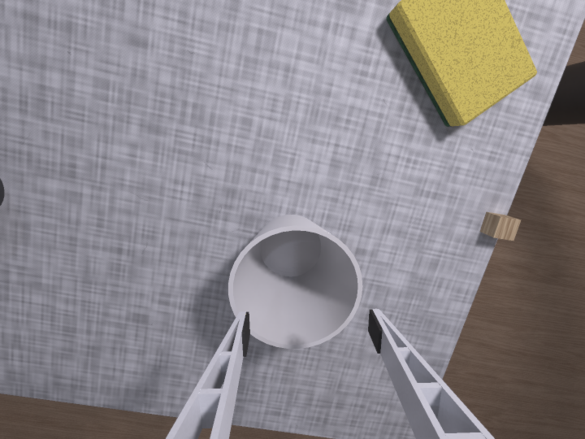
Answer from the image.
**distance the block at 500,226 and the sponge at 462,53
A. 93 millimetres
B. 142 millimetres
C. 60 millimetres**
B

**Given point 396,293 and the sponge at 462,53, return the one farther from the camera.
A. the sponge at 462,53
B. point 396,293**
B

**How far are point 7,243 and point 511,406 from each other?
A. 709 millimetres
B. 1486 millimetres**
B

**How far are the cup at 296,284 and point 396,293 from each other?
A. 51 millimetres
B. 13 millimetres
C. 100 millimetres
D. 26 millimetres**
C

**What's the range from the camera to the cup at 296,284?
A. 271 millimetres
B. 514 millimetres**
A

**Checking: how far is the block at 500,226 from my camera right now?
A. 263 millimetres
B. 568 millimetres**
A

